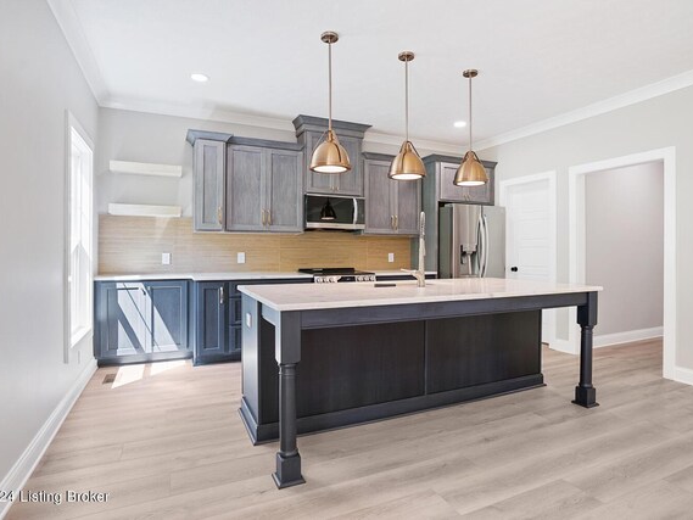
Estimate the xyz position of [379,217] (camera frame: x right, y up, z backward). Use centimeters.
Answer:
(41, 53, -524)

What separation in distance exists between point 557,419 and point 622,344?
2.96 meters

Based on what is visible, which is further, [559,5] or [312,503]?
[559,5]

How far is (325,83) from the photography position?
382cm

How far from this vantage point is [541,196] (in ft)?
16.8

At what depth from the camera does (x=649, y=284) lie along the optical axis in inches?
209

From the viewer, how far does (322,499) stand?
75.2 inches

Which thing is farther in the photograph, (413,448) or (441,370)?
(441,370)

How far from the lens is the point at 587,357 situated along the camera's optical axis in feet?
10.0

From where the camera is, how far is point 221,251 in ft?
15.8

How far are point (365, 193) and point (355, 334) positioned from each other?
2.77 metres

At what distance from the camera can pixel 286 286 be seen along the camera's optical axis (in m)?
2.87

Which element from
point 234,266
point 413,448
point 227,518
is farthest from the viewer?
point 234,266

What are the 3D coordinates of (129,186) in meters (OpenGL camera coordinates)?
(-2.26, 0.76, -4.46)

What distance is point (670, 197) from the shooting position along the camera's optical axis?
3655mm

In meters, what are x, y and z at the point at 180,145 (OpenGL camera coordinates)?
(-1.79, 1.24, -4.62)

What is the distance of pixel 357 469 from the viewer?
2.16 m

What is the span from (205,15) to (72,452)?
2740 millimetres

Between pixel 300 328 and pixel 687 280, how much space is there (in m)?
3.50

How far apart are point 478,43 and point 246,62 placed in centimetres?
181

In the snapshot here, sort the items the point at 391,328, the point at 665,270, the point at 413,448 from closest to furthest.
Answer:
the point at 413,448
the point at 391,328
the point at 665,270

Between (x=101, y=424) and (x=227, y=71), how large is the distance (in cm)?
285

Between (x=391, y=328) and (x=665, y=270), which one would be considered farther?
(x=665, y=270)
